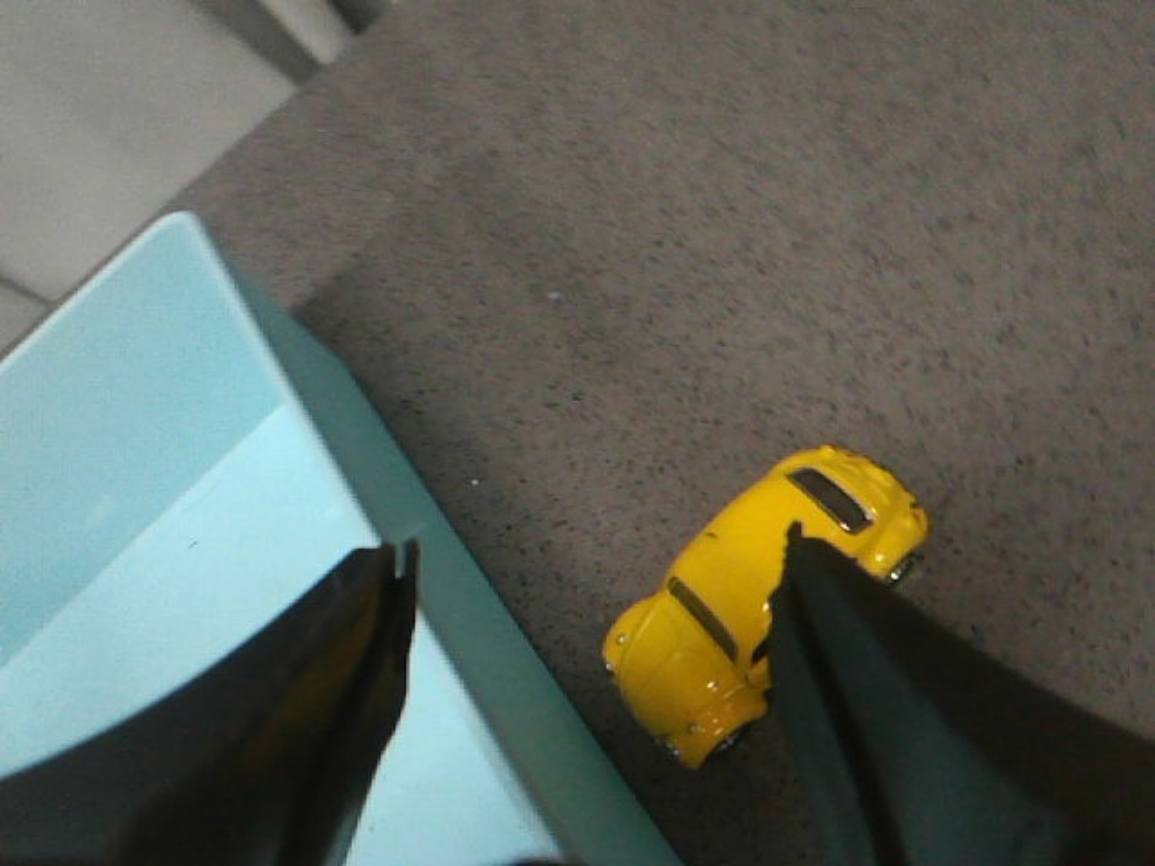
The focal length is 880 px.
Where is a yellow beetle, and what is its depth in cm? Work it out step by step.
Location: (683, 654)
Edge pixels: (637, 718), (886, 469)
Apparent size = √((886 − 637)² + (718 − 469)²) = 352 px
True size ≈ 10.3 cm
Depth = focal length × true size ÷ apparent size = 880 × 10.3 ÷ 352 = 25.8 cm
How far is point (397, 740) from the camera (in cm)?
31.0
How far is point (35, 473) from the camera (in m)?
0.357
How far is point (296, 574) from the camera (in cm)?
35.9
